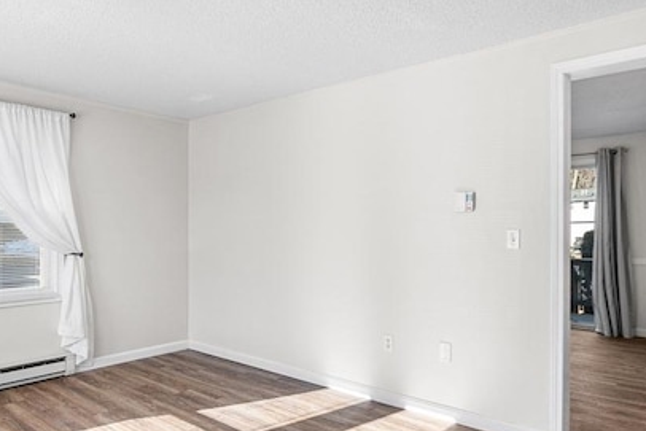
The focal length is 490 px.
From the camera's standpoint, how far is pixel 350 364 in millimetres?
3935

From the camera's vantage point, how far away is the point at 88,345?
14.2ft

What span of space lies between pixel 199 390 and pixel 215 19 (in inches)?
110

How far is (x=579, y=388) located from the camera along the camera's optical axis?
4.07 metres

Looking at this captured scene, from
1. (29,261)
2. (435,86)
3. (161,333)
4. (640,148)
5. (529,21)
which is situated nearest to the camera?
(529,21)

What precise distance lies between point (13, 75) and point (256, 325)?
291cm

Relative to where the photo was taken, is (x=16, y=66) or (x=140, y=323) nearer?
(x=16, y=66)

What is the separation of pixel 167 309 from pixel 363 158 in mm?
2745

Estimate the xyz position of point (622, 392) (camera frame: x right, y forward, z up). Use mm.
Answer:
(2411, 3990, -1435)

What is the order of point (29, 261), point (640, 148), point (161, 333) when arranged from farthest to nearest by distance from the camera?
1. point (640, 148)
2. point (161, 333)
3. point (29, 261)

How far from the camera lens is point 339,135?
408cm

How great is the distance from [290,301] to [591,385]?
8.68 ft

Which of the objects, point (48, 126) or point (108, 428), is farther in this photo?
point (48, 126)

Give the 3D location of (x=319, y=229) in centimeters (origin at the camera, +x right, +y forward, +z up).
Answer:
(-4, 421, -13)

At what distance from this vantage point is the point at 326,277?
4138 millimetres

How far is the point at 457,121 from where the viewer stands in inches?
135

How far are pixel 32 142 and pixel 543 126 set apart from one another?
3.93 m

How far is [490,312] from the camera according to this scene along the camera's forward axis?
127 inches

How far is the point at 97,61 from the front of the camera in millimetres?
3504

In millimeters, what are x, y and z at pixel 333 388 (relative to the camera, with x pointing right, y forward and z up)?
(81, 4002, -1449)

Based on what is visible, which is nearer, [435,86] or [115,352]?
[435,86]

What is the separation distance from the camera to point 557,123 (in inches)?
119

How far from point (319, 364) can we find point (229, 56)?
8.38 feet
